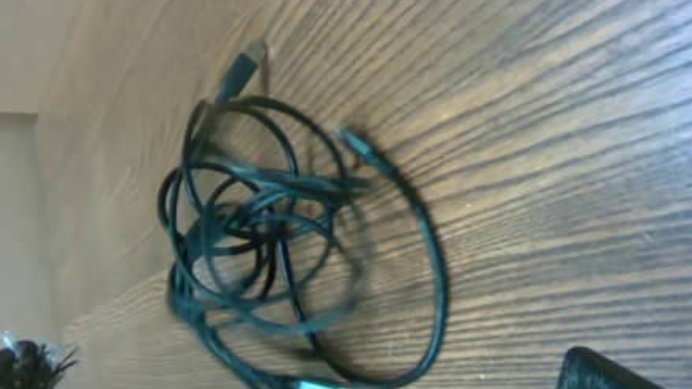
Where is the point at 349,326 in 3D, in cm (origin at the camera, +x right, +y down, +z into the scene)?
(0.1, 7.2, 28.3)

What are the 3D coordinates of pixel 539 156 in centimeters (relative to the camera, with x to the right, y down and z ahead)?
(7.1, -1.4, 19.4)

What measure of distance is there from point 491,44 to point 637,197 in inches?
3.08

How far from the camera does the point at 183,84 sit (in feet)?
1.360

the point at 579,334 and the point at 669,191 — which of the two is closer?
the point at 669,191

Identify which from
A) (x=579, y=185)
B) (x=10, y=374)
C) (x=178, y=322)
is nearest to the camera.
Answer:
(x=10, y=374)

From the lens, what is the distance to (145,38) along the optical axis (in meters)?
0.470

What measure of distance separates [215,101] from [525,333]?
26.8cm

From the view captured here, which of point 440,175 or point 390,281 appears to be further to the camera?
point 390,281

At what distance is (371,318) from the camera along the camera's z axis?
26.9cm

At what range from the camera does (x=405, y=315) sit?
25.1 centimetres

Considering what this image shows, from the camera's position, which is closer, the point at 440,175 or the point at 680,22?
the point at 680,22

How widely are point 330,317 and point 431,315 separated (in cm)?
7.4

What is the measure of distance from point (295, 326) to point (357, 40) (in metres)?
0.176

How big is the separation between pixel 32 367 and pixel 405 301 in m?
0.188

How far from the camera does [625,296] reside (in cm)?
17.7

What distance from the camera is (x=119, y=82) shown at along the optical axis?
1.759ft

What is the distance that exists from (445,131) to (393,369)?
0.122 m

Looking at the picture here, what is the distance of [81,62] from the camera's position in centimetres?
63.6

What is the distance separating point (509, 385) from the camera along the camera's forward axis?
0.694 ft

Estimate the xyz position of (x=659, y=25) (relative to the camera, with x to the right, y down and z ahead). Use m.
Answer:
(0.096, -0.052, 0.163)

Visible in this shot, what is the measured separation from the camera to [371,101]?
0.257m

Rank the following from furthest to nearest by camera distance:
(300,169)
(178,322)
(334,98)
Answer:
(178,322) → (300,169) → (334,98)
